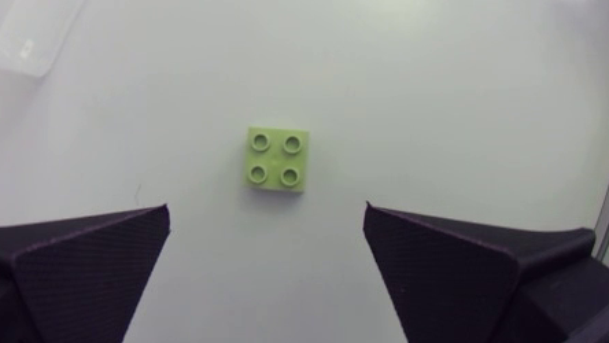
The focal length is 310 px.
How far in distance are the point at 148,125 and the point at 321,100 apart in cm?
10.9

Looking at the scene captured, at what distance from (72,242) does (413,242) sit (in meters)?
0.084

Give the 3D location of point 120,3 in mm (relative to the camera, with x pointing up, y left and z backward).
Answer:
(124, 136, -177)

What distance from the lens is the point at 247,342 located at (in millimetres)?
178

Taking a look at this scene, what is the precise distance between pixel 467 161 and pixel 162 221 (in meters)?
0.167

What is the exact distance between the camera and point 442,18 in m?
0.171

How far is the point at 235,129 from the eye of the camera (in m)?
0.176

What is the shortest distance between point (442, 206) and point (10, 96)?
357 millimetres

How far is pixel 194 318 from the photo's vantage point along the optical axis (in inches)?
7.03

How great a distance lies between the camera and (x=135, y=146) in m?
0.178

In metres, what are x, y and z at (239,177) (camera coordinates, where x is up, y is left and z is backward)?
(-0.004, 0.037, -0.176)

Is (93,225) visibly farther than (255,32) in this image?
No

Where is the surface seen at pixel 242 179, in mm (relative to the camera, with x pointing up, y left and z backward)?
(-5, 36, -176)

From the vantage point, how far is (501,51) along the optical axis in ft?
0.559

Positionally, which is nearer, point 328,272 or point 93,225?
point 93,225

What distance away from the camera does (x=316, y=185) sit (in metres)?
0.175

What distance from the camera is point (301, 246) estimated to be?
0.176 metres

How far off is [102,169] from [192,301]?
0.351 feet

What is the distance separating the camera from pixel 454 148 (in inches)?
6.79

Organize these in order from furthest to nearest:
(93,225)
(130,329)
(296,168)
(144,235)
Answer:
(130,329), (296,168), (144,235), (93,225)

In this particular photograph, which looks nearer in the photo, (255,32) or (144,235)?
(144,235)

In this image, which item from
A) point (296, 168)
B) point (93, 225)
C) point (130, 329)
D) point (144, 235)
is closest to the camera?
point (93, 225)

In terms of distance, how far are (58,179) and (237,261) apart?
15.1 centimetres
